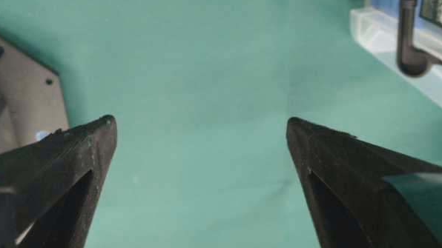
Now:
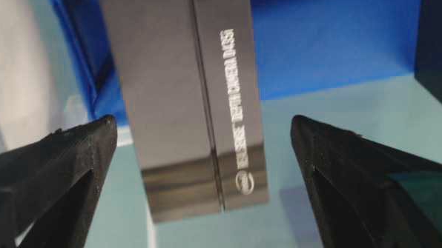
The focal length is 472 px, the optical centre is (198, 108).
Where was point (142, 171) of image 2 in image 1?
out of view
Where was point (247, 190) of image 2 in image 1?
out of view
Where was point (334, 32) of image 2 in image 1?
out of view
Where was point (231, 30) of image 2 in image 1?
out of view
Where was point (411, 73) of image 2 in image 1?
out of view
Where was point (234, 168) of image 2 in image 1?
out of view
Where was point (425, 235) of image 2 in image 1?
on the gripper
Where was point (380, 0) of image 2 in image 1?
out of view
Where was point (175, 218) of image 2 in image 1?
out of view
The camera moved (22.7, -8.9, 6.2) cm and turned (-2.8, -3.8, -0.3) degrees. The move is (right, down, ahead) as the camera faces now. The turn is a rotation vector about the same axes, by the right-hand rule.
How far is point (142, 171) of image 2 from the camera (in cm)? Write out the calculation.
Match in image 1: out of view, so can't triangulate
Depth by eye: about 19.5 cm
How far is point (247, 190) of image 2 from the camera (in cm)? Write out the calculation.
Match in image 1: out of view, so can't triangulate
Depth by eye: about 20.8 cm
